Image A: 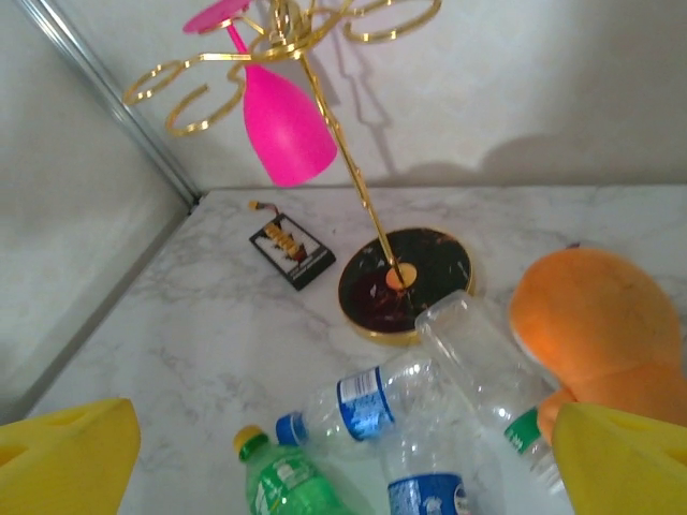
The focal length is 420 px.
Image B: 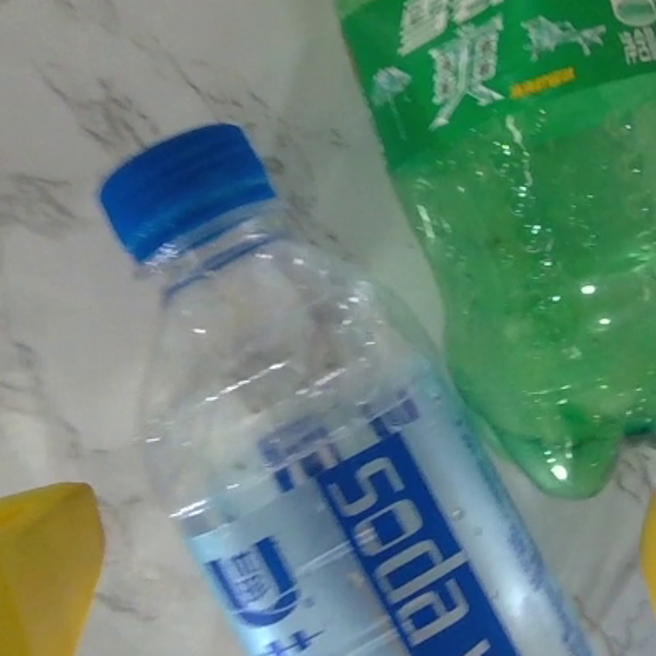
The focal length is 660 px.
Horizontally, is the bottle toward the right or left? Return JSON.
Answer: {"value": "right"}
